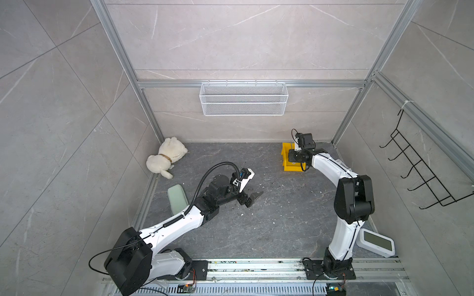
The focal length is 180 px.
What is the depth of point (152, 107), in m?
1.074
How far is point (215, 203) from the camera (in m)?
0.612
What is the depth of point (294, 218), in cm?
90.0
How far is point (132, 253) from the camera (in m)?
0.466
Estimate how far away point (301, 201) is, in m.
0.954
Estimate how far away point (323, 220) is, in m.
0.896
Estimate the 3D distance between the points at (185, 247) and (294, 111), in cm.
93.2
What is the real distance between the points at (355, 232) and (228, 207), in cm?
55.8
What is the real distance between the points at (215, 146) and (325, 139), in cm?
77.5
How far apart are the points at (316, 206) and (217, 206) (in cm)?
57.8
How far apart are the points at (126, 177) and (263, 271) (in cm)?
76.7
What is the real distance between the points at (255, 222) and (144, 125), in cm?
83.0
